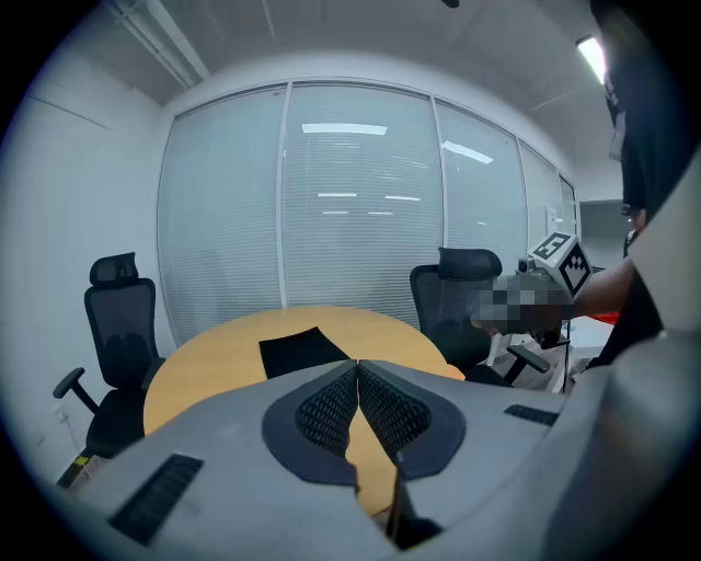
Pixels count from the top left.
Input: farther from camera: the bag at pixel (301, 352) or the surface at (273, 334)?
Output: the surface at (273, 334)
Input: Find the distance between the surface at (310, 262) and the camera. Report lengths in inches.
Output: 38 in
Input: Say the depth of the surface at (287, 305). Report lengths in inches.
Output: 39 in
Input: checking depth order, the surface at (495, 355) or the surface at (333, 194) nearer the camera?
Output: the surface at (333, 194)
Input: In this picture, how far from the camera is the surface at (370, 276) (inches)?
Output: 40 in
Input: Give the depth of the surface at (417, 368) relative to the camera. Report lengths in inches.
Output: 17 in
